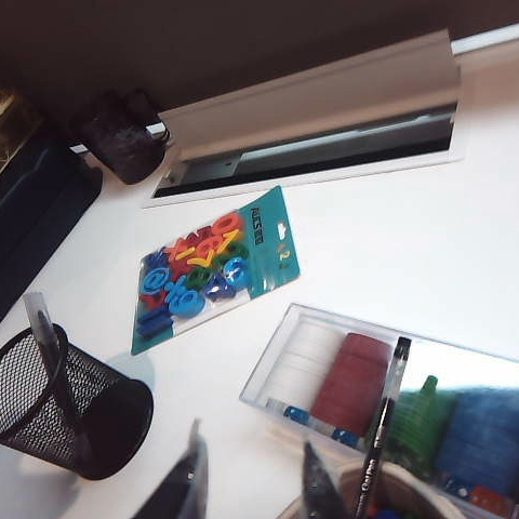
Looking at the image, is the pale-capped pen at x=45, y=341 situated on the gripper's left or right?
left
Depth reading at the pale-capped pen at x=45, y=341, in millimeters? Just the number.
350
